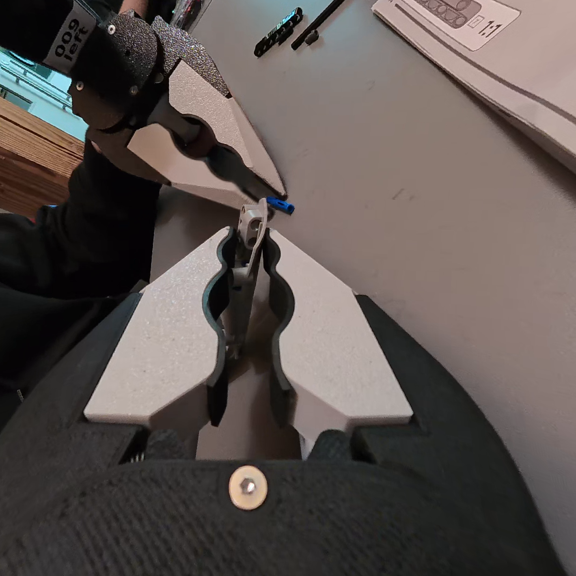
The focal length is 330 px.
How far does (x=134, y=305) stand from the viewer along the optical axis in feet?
0.280

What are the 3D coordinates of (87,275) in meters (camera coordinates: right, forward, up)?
(-0.242, 0.362, 0.015)

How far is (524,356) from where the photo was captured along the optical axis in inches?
3.94

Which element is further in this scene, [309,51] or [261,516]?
[309,51]

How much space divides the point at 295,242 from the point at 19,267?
1.105ft

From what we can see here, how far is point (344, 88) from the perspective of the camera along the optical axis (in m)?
0.188

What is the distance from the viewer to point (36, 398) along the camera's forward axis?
0.205ft

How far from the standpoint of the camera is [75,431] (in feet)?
0.192

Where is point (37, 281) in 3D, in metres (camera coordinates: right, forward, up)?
(-0.286, 0.339, 0.008)

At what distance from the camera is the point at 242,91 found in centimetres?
29.0

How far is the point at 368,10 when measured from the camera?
194 mm

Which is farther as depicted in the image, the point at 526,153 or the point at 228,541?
the point at 526,153

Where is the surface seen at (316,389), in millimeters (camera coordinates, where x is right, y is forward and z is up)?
(5, 72, -21)

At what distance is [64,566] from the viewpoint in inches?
1.65

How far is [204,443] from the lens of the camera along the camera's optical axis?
0.177 metres

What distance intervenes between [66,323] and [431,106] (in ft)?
1.135

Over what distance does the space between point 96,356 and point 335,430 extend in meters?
0.054

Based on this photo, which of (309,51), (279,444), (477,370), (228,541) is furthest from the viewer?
(309,51)

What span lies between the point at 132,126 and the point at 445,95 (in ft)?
0.591

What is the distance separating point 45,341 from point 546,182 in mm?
366

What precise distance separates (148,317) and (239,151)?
5.22 inches

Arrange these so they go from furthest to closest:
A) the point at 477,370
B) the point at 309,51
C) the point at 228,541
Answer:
the point at 309,51 → the point at 477,370 → the point at 228,541
